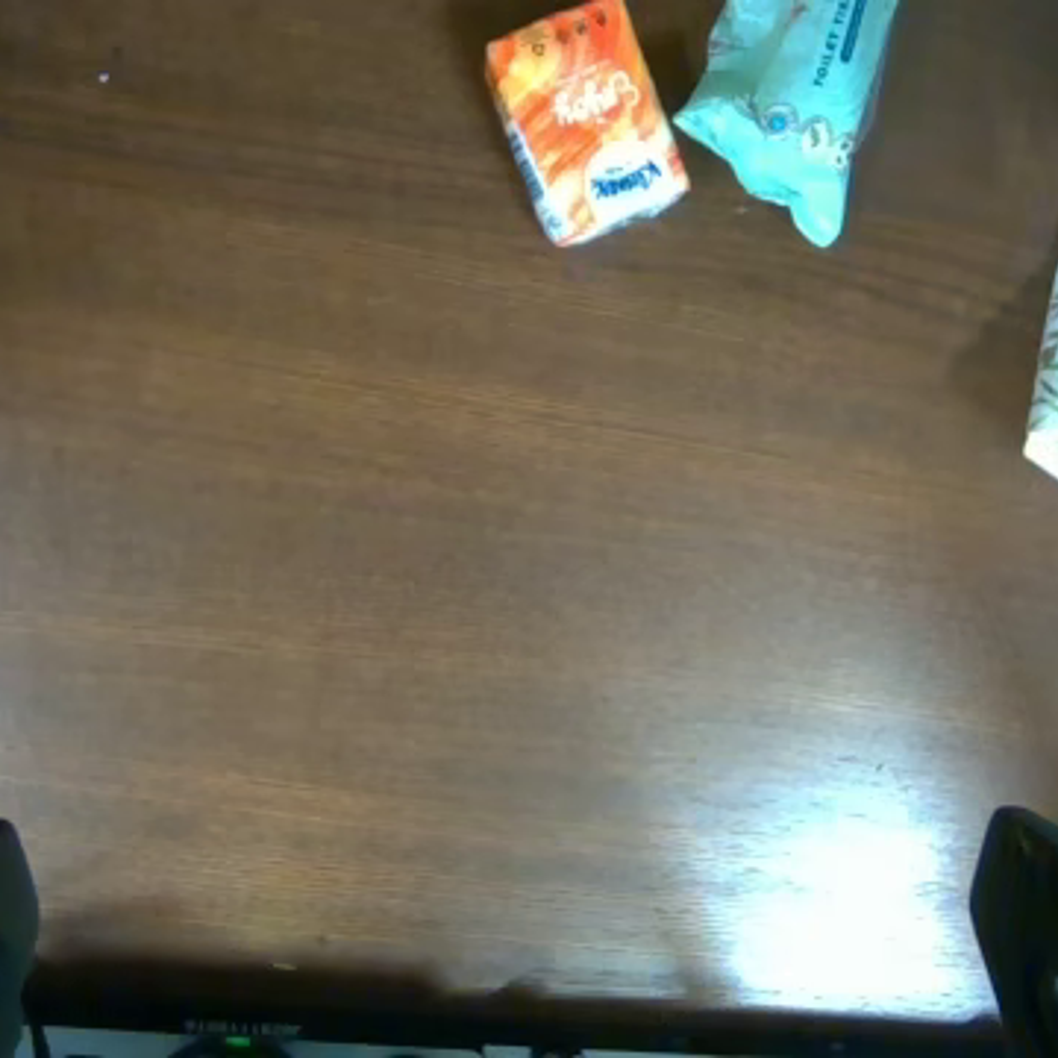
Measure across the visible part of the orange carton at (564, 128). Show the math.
True size ~ 5.5 cm
Opposite edges: (511, 148), (655, 96)
Apparent size = sqrt((655 - 511)**2 + (148 - 96)**2) = 153 px
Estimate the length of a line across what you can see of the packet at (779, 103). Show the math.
True size ~ 6.3 cm
Opposite edges: (700, 84), (865, 125)
Apparent size = sqrt((865 - 700)**2 + (125 - 84)**2) = 170 px
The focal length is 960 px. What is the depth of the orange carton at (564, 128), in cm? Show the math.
Depth = focal length * true size / apparent size = 960 * 5.5 / 153 = 34.5 cm
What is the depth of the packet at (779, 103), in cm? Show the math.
Depth = focal length * true size / apparent size = 960 * 6.3 / 170 = 35.6 cm
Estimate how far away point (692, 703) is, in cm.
40.8
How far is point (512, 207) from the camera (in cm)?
37.0
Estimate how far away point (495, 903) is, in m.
0.406
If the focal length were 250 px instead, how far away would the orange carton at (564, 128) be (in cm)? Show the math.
Depth = focal length * true size / apparent size = 250 * 5.5 / 153 = 9.0 cm
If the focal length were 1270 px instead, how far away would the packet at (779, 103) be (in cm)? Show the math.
Depth = focal length * true size / apparent size = 1270 * 6.3 / 170 = 47.1 cm
